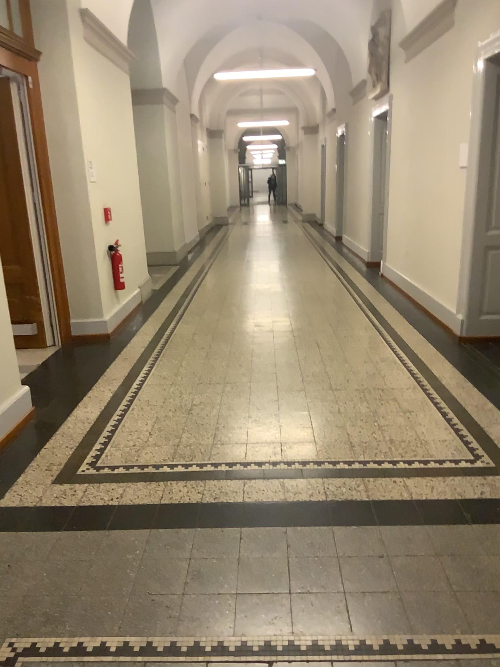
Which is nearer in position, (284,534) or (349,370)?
(284,534)

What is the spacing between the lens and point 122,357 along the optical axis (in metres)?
4.86

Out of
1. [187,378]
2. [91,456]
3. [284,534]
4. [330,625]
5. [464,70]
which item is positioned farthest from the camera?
[464,70]

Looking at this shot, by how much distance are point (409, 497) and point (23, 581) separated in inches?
67.9

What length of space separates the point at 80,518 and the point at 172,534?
18.1 inches

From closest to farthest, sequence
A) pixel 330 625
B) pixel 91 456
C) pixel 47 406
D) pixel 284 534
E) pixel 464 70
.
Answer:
pixel 330 625
pixel 284 534
pixel 91 456
pixel 47 406
pixel 464 70

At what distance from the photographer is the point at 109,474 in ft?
9.73

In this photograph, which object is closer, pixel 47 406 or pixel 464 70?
pixel 47 406

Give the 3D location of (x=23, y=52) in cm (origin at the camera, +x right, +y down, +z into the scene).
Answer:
(-176, -218, 425)

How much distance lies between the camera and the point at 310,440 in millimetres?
3263

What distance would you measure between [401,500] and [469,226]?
2.74 m

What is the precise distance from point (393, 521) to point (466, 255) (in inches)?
111

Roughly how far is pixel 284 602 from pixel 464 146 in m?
4.00

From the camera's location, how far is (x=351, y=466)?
296cm

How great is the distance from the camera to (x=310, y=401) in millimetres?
3821

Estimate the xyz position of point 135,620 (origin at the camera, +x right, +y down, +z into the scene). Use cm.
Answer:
(-40, 101, 196)

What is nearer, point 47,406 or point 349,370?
point 47,406

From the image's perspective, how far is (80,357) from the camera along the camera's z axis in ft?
15.9

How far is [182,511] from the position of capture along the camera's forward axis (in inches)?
103

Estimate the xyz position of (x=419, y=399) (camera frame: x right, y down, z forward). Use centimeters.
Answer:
(117, 45, 381)

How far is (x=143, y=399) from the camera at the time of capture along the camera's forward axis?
394 centimetres

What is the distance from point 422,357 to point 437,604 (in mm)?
2814

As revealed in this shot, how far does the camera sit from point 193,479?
2882mm
